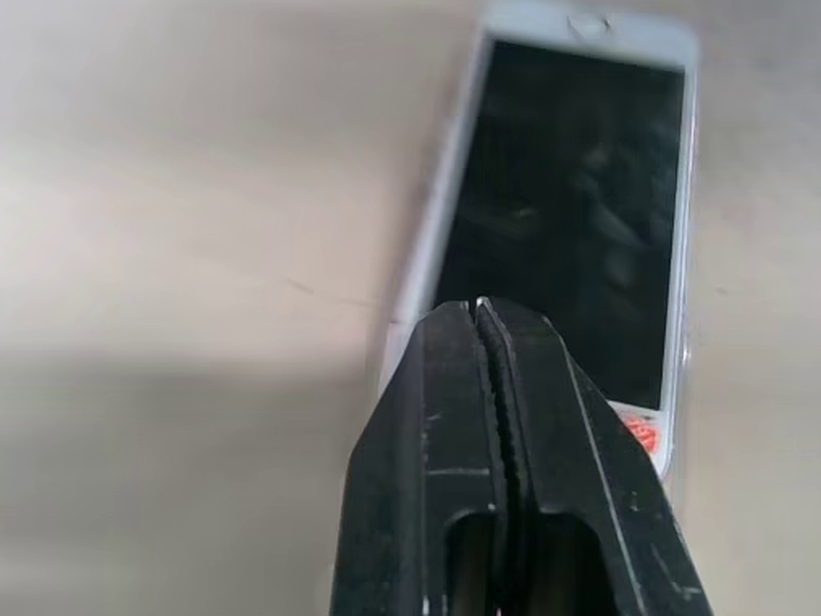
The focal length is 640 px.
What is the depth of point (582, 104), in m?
0.172
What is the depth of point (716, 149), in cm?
16.9
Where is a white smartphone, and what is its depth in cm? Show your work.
Position in the image: (558, 209)
Edge pixels: (434, 177), (685, 253)
Apparent size = √((685 − 434)² + (253 − 177)²) = 262 px
Physical size ≈ 6.3 cm
Depth = focal length × physical size / apparent size = 640 × 6.3 / 262 = 15.4 cm
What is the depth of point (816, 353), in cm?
14.0
